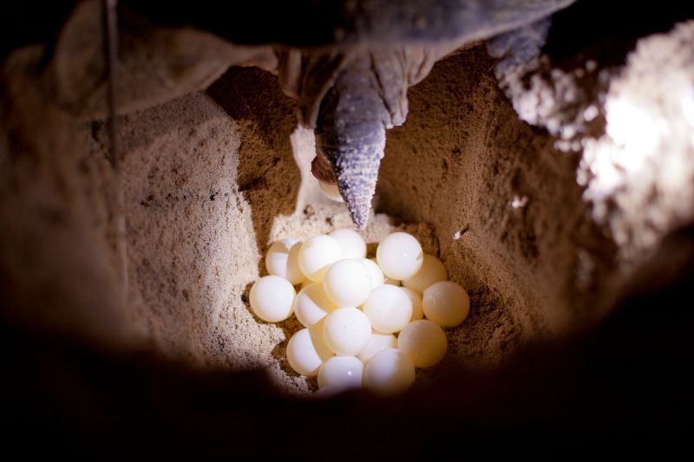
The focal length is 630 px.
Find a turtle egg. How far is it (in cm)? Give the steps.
Location: (307, 350)
Endpoints: (301, 374), (317, 324)
Size in pixels = sqrt((317 - 301)^2 + (374 - 324)^2) = 52 px
True size ≈ 4.6 cm
Distance = focal length * true size / size in pixels = 630 * 4.6 / 52 = 55.7 cm
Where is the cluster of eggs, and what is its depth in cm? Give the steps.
Location: (359, 309)
Endpoints: (253, 286), (460, 322)
Size in pixels = sqrt((460 - 253)^2 + (322 - 286)^2) = 210 px
True size ≈ 18.9 cm
Distance = focal length * true size / size in pixels = 630 * 18.9 / 210 = 56.7 cm
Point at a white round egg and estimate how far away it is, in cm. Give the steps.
Location: (389, 372)
Endpoints: (364, 380), (413, 365)
Size in pixels = sqrt((413 - 364)^2 + (380 - 365)^2) = 51 px
True size ≈ 4.2 cm
Distance = focal length * true size / size in pixels = 630 * 4.2 / 51 = 51.9 cm
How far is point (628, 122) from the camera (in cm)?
42.0
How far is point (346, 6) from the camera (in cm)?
39.2
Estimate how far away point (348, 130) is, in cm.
45.7
